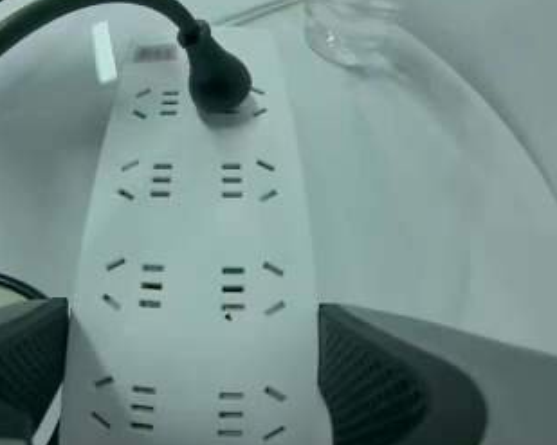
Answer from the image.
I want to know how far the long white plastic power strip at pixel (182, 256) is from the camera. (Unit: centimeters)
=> 9.6 cm.
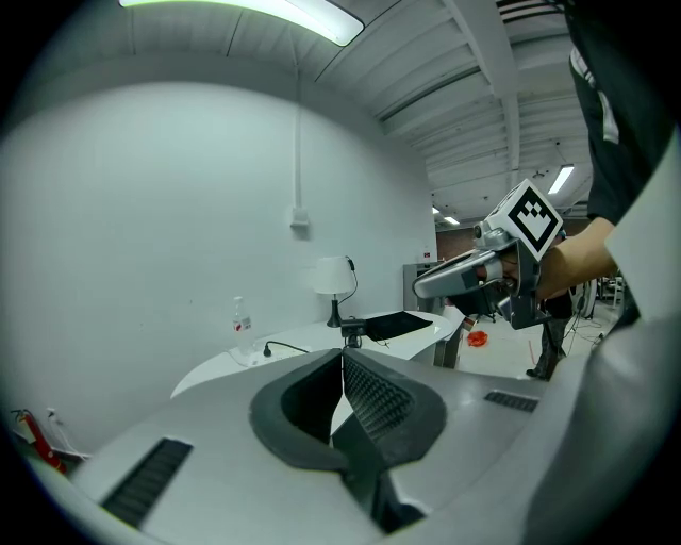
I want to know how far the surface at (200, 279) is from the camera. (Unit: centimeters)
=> 54.1 cm.
